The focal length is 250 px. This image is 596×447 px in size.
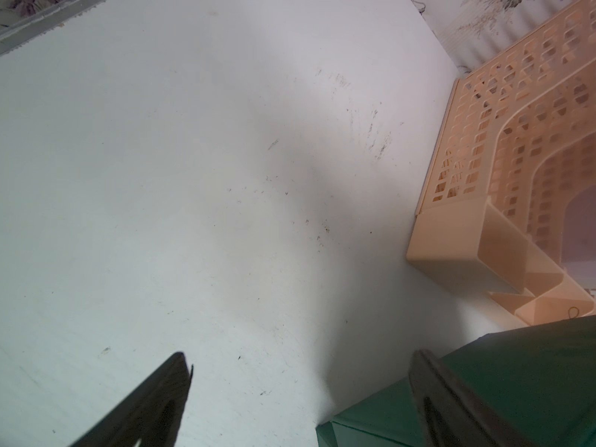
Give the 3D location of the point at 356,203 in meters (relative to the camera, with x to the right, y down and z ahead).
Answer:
(0.072, -0.023, 0.310)

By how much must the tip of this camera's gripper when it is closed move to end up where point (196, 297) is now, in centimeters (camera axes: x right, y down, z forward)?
(-9.2, 1.2, 12.9)

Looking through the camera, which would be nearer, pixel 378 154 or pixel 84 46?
pixel 84 46

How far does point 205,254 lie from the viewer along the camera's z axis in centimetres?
23.3

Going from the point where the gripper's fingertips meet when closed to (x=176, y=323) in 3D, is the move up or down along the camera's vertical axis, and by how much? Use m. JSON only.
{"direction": "down", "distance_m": 0.030}

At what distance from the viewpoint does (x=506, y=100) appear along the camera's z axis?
0.309 meters

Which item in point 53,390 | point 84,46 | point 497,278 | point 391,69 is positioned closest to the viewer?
point 53,390

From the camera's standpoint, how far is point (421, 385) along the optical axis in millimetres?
89

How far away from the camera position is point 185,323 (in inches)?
8.62

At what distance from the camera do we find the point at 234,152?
0.840 feet

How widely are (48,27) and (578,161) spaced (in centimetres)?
63.6

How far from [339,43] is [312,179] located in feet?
0.620

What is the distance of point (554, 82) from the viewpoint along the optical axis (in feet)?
0.872

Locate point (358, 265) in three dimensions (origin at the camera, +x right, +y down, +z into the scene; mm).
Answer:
(73, 47, 299)

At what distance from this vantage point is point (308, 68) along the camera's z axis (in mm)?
307

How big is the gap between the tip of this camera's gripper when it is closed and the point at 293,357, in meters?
0.175

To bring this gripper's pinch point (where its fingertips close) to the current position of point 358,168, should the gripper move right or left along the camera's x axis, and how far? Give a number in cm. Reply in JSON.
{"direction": "right", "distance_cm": 7.6}

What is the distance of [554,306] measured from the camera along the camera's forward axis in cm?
35.6

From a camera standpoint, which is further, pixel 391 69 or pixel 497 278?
pixel 391 69

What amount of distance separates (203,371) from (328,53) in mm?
363

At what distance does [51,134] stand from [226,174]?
13.4cm

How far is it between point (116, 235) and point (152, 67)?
14.9cm

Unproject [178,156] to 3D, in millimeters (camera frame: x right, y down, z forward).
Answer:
(-111, -58, 234)

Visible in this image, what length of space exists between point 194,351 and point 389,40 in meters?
0.458

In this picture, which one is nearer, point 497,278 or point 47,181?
point 47,181

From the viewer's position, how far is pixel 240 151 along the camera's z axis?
0.258 m

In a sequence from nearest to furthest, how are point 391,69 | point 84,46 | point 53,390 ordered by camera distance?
point 53,390, point 84,46, point 391,69
